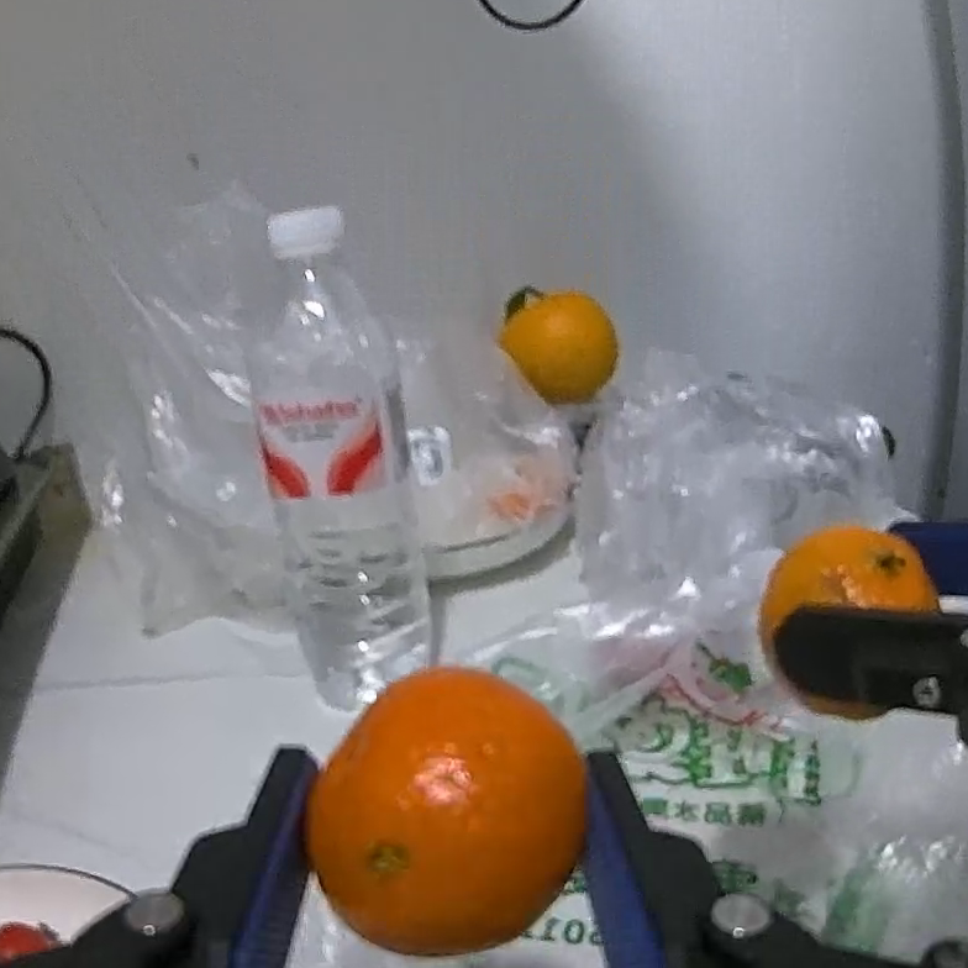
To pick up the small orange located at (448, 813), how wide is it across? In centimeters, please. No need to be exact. approx. 4cm
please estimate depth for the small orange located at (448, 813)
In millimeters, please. approx. 94mm
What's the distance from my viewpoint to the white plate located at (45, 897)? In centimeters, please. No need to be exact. approx. 23cm
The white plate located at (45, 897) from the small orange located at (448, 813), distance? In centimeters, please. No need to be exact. approx. 21cm
